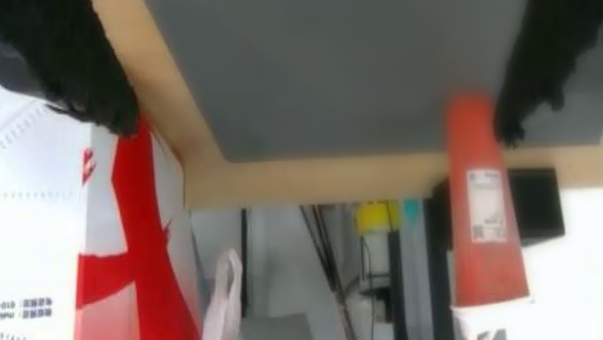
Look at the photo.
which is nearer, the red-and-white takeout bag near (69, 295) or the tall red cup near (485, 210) the red-and-white takeout bag
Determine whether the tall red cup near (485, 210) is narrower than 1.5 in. nope
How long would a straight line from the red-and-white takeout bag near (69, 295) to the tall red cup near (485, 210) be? 15.3 in
